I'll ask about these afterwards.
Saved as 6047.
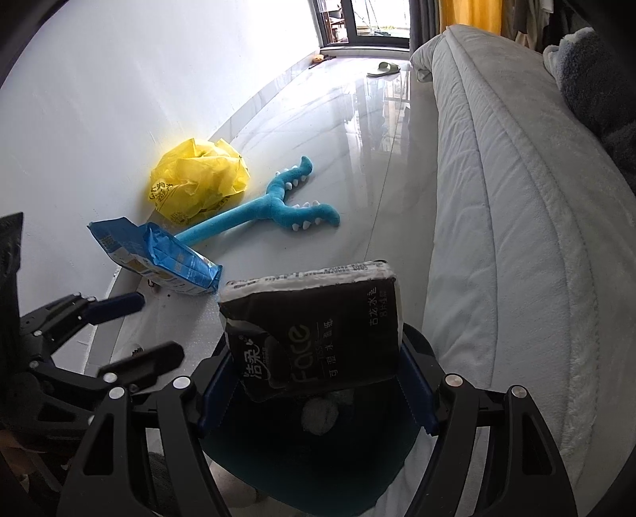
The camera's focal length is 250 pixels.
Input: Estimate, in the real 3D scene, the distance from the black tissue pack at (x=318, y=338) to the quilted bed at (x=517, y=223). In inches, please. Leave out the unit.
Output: 5.9
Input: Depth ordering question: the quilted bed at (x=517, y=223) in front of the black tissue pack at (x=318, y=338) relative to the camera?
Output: no
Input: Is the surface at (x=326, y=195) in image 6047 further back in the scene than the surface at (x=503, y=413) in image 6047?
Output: yes
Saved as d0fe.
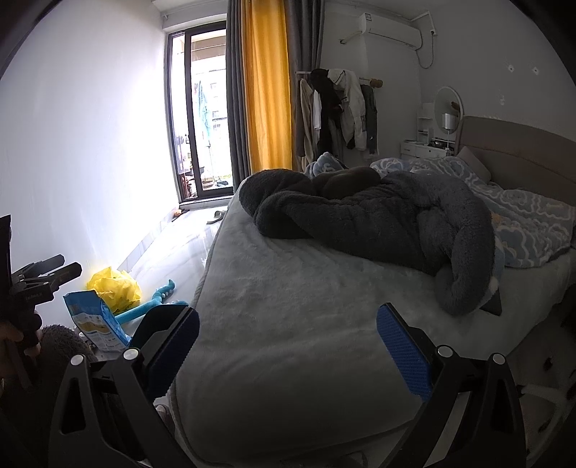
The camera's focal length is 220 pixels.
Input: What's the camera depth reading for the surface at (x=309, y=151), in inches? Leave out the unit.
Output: 75.0
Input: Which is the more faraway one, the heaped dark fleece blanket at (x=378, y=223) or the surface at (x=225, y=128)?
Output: surface at (x=225, y=128)
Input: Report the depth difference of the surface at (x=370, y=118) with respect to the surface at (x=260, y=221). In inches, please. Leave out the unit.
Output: 48.0
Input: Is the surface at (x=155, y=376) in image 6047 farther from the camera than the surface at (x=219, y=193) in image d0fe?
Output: no
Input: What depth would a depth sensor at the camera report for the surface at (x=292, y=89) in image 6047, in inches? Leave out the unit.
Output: 44.2
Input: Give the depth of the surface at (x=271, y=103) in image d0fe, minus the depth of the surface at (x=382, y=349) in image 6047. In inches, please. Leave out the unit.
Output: 69.1
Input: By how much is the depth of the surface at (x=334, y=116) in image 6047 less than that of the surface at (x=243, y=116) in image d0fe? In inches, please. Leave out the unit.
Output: 37.4
